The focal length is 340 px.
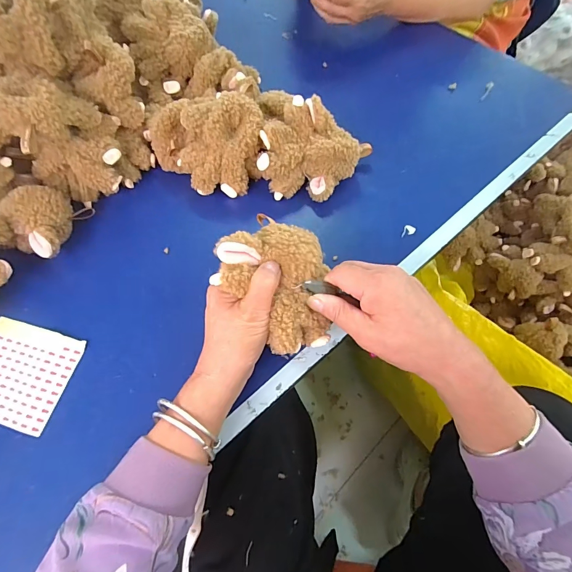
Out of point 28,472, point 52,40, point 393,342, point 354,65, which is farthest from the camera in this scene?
point 354,65

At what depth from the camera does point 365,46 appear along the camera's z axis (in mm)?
582

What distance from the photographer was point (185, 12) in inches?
18.37

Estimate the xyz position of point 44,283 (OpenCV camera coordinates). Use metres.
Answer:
(-0.294, -0.003, 0.418)

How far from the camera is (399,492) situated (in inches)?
29.09

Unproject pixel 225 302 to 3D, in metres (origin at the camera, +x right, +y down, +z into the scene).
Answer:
(-0.054, 0.015, 0.307)

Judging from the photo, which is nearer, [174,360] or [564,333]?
[174,360]

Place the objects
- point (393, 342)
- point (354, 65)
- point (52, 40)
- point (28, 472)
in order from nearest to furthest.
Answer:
point (393, 342), point (28, 472), point (52, 40), point (354, 65)

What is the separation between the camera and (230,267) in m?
0.30

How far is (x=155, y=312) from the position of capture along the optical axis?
40.4cm

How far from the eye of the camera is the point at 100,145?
42.6 cm

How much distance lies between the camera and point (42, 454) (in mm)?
339

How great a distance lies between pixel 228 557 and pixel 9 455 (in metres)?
0.24

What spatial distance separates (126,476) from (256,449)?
154 mm

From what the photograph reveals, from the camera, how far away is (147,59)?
0.47m

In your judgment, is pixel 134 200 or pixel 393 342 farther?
pixel 134 200

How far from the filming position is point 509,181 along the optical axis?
44.7cm

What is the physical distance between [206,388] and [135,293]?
0.614ft

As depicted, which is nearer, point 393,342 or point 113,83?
point 393,342

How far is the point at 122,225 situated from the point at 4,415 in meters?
0.24

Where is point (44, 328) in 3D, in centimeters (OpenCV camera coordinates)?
(-27.6, 4.8, 39.3)

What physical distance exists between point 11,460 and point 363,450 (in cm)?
69.2

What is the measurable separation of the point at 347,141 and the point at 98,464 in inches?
17.29
